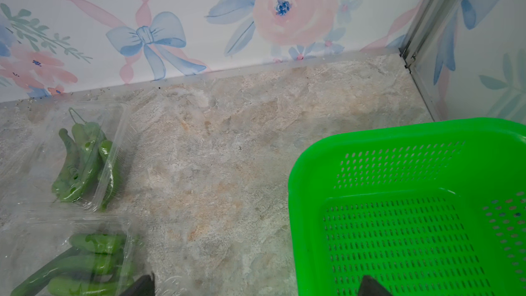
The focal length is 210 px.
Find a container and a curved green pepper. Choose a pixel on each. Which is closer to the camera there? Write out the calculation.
Container: at (36, 241), depth ≈ 32.7 cm
Curved green pepper: at (102, 243), depth ≈ 27.2 cm
Depths: 27.2 < 32.7
Closer to the camera: curved green pepper
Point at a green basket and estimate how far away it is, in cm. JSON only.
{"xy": [433, 207], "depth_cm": 28.2}
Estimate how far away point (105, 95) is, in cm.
46.1
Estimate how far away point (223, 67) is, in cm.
45.4
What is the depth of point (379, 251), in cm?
26.8
